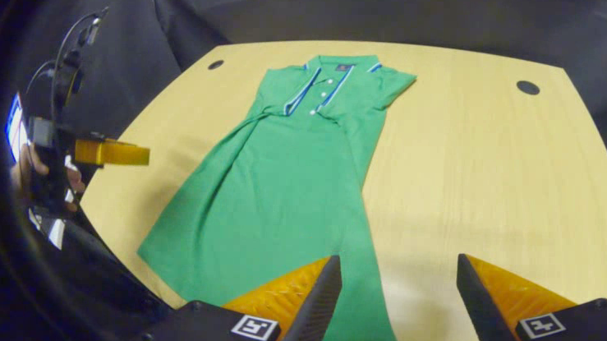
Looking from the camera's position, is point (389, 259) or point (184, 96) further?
point (184, 96)

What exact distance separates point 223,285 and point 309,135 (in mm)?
282

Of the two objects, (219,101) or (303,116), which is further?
(219,101)

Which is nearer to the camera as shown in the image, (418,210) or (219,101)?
(418,210)

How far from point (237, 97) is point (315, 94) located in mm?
189

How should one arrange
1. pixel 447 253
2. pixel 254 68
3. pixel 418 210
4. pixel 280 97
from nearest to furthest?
pixel 447 253 → pixel 418 210 → pixel 280 97 → pixel 254 68

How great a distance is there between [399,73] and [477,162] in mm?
275

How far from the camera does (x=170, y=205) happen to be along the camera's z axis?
0.390m

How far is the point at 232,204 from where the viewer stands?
0.366 meters

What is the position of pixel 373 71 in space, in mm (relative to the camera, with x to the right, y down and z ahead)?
(135, -232, 497)

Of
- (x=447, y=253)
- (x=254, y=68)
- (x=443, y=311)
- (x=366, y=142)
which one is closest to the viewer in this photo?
(x=443, y=311)

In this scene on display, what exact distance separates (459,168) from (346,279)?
0.221 meters

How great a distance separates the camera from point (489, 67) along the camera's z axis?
1.436ft

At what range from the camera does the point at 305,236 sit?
0.309 meters

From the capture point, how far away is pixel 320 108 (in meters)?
0.437

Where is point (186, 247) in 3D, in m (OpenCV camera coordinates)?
(-0.176, 0.122, 0.334)

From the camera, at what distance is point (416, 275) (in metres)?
0.242

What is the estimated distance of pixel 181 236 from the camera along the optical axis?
347 millimetres

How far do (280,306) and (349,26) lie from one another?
0.698 m

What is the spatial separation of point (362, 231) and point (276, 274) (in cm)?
11.9

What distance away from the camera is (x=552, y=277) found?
172 mm

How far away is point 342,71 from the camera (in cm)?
52.1

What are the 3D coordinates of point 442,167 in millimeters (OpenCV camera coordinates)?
(184, -3, 316)
